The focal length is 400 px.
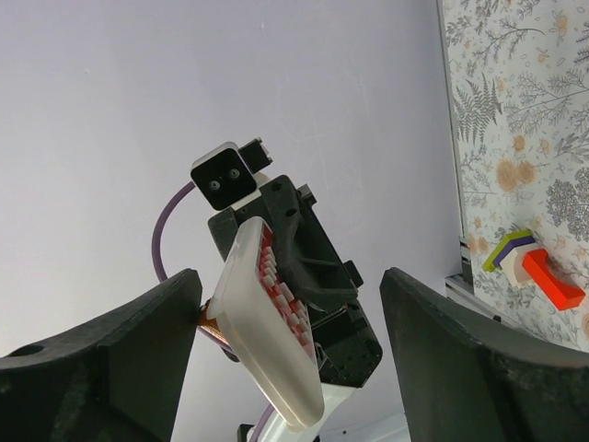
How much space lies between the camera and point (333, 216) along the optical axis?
0.760 m

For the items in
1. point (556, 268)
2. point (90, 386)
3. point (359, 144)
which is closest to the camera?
point (90, 386)

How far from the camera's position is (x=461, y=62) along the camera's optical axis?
23.62 inches

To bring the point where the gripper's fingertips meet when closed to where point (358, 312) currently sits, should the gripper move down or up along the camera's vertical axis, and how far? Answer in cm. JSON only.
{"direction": "down", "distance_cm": 6.7}

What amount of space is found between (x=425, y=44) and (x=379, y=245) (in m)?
0.381

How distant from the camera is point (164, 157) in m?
0.697

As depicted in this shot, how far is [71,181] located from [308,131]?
424 millimetres

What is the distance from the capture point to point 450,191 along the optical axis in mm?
783

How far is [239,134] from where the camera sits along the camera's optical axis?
70.9cm

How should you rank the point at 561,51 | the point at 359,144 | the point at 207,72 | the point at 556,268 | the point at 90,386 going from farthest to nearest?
the point at 359,144
the point at 207,72
the point at 556,268
the point at 561,51
the point at 90,386

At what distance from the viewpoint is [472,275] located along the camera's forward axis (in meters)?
0.730

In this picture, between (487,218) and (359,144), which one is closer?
(487,218)

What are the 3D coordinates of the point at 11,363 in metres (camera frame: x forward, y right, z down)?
(0.061, -0.044, 0.022)

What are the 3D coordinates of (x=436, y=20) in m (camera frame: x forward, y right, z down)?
(0.682, 0.244, -0.343)

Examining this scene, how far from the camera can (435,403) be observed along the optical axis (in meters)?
0.093

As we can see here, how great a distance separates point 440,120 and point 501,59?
0.243m

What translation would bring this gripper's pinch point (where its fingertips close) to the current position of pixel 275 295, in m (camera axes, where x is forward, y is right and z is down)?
(0.004, -0.006, 0.008)

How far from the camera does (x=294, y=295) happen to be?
180 millimetres

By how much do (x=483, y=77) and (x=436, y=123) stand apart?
19.8cm

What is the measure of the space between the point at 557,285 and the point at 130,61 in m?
0.705

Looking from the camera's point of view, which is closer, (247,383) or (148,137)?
(148,137)

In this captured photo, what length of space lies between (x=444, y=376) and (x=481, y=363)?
0.78 inches

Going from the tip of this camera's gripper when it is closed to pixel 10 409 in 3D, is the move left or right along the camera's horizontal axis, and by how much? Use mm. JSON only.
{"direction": "left", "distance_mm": 37}

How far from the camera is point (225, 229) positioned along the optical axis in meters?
0.273

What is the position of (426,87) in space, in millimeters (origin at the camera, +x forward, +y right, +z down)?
(741, 246, -249)

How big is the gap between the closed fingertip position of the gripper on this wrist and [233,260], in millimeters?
27

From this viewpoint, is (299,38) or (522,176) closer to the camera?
(522,176)
